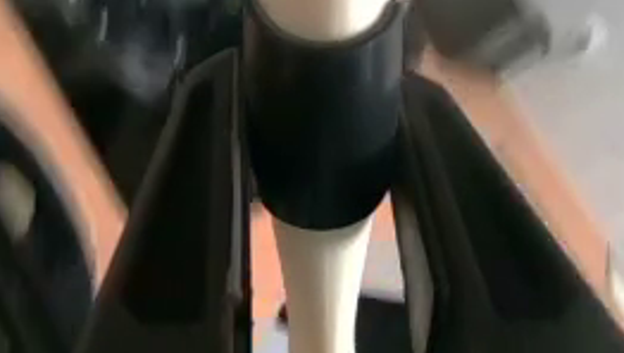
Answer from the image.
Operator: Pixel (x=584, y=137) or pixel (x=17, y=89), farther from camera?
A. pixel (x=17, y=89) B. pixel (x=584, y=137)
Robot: B. pixel (x=584, y=137)
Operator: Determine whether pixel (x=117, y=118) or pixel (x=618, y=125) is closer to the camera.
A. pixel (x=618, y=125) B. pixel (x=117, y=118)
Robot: B. pixel (x=117, y=118)
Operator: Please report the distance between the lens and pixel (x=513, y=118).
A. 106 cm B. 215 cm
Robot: B. 215 cm
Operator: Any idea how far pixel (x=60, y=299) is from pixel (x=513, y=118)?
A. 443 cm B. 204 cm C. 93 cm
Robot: B. 204 cm
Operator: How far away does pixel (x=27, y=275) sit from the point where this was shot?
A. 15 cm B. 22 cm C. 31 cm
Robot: B. 22 cm
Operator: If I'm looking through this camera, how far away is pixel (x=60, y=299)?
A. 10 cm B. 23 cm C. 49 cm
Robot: B. 23 cm
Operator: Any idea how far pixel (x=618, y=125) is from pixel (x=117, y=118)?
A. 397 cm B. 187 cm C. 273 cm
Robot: B. 187 cm
